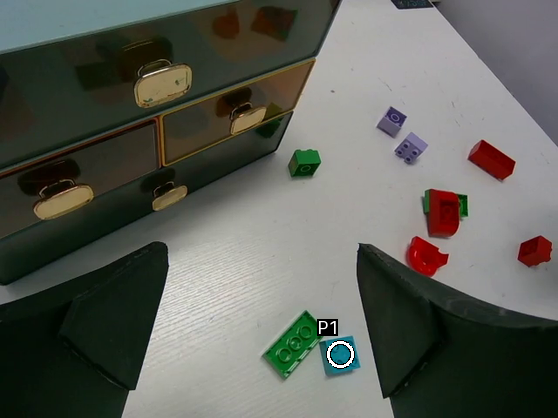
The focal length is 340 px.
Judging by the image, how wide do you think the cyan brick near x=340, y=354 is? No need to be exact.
~4 centimeters
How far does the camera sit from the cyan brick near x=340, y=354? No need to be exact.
~34 centimeters
